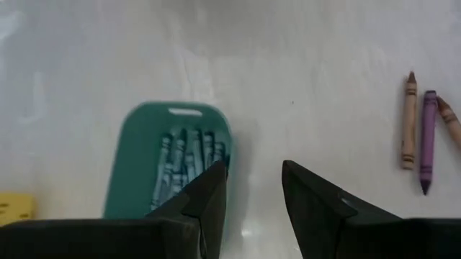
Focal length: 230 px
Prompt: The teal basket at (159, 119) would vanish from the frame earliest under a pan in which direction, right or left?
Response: right

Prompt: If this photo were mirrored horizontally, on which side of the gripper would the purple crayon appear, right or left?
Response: left

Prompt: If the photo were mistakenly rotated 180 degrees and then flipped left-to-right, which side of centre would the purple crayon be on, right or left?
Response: right

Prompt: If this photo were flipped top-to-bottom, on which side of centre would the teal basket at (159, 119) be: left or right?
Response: left

